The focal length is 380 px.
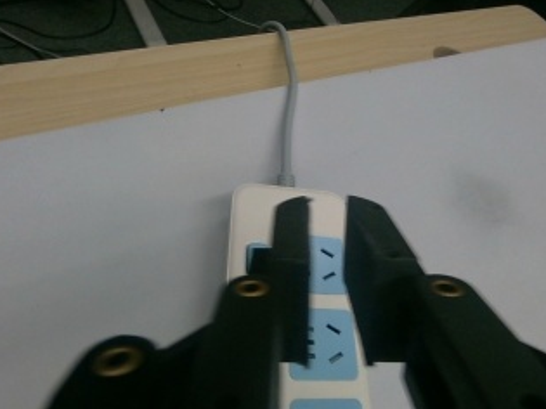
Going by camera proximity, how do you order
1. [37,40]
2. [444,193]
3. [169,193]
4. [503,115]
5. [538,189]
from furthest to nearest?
[37,40] > [503,115] > [538,189] > [444,193] > [169,193]

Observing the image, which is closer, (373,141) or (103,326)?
(103,326)

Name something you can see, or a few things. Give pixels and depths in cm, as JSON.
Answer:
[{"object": "power strip", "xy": [319, 283], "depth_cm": 20.0}]

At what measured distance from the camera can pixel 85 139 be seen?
0.255 m

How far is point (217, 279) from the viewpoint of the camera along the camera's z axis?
223mm

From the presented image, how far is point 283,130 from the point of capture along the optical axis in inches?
11.48

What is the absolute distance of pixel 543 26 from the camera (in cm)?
51.5

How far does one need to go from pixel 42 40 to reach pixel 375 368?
1385 mm

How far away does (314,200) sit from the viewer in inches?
9.00

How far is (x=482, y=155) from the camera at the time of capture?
321 millimetres

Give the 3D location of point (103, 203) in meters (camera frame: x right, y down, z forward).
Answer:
(-0.103, -0.001, 0.235)

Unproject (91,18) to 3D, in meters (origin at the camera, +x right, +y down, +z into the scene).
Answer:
(-0.604, -0.621, 1.280)

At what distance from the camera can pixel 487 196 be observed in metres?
0.297

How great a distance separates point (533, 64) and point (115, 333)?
1.626ft

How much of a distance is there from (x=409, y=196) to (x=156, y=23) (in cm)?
129.4

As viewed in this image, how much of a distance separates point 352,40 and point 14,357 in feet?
1.310

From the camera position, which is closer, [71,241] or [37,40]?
[71,241]

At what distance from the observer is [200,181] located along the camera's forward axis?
0.837 feet
